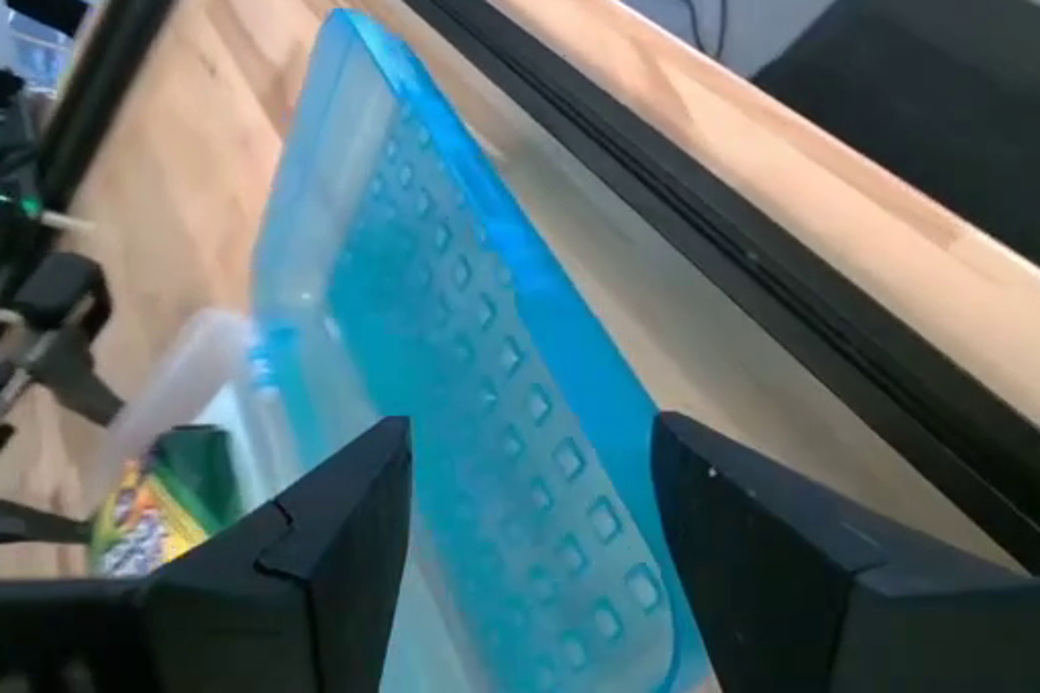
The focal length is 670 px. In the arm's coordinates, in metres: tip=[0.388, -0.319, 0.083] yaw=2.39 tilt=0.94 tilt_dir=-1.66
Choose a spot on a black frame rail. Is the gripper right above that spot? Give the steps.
Black frame rail: at (667, 151)
Going straight down, the gripper lands at: (728, 482)
Error right in the picture ≈ -0.002 m
Error up in the picture ≈ 0.094 m
Picture right, in the arm's axes = (cos(yaw), sin(yaw)) = (cos(2.39), sin(2.39)) = (-0.731, 0.683)
Picture up, in the arm's axes = (-sin(yaw), cos(yaw)) = (-0.683, -0.731)
Move = error right × picture right + error up × picture up = -0.002 × (-0.731, 0.683) + 0.094 × (-0.683, -0.731) = (-0.063, -0.070) m
Goal = tip + move = (0.388, -0.319) + (-0.063, -0.070) = (0.325, -0.389) m
Length of the move = √((-0.063)² + (-0.070)²) = 0.094 m
Lined up (within 0.02 m)? 0.094 ≥ 0.02, so no
